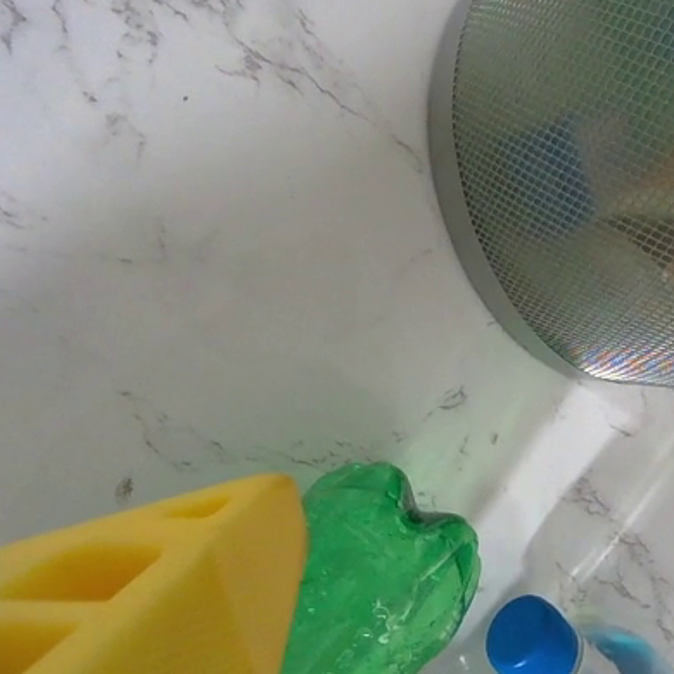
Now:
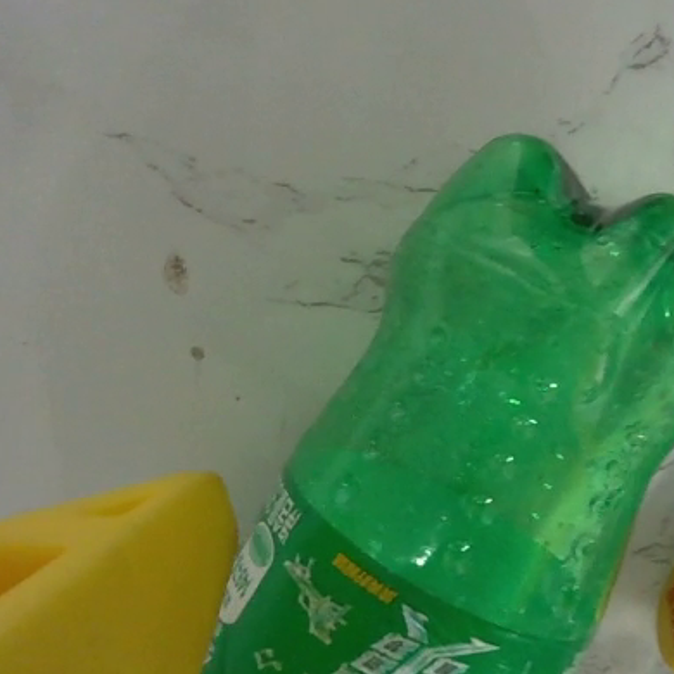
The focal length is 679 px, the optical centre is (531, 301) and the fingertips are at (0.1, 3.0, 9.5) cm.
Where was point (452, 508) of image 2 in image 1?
out of view
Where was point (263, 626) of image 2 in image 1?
out of view
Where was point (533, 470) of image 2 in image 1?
[361, 664]
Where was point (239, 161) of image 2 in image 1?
[194, 424]
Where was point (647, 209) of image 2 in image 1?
[447, 521]
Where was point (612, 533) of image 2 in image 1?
out of view
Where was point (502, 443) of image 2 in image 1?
[348, 644]
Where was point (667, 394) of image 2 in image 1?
[437, 627]
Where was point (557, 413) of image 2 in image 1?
[381, 631]
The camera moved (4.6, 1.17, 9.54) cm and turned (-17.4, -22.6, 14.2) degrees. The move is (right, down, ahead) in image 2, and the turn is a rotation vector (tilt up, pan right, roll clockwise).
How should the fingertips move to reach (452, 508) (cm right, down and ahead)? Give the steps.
Match in image 1: out of view, so can't triangulate
Depth ~ 9.4 cm
Right of the camera = (x - centre x) * depth / focal length = (452 - 531) * 9.4 / 679 = -1.1 cm
Down from the camera = (y - centre y) * depth / focal length = (508 - 301) * 9.4 / 679 = 2.9 cm
Offset = (right, down, depth) - fingertips = (-1.1, 2.9, 9.4) - (0.1, 3.0, 9.5) = (-1.2, -0.1, -0.1) cm
Between the fingers? yes
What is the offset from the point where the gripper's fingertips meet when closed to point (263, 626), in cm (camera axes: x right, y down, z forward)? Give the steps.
Match in image 1: out of view, so can't triangulate
Depth ~ 9.4 cm
Right of the camera = (x - centre x) * depth / focal length = (263 - 531) * 9.4 / 679 = -3.7 cm
Down from the camera = (y - centre y) * depth / focal length = (626 - 301) * 9.4 / 679 = 4.5 cm
Offset = (right, down, depth) - fingertips = (-3.7, 4.5, 9.4) - (0.1, 3.0, 9.5) = (-3.8, 1.5, -0.1) cm
Between the fingers? maybe
